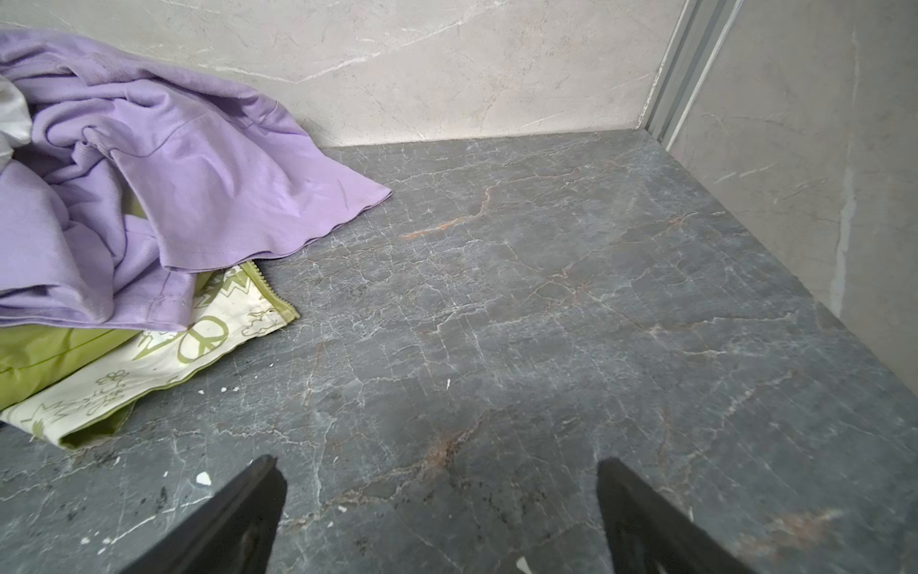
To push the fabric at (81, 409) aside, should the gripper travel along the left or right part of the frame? Left.
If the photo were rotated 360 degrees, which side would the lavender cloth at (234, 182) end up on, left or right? Left.
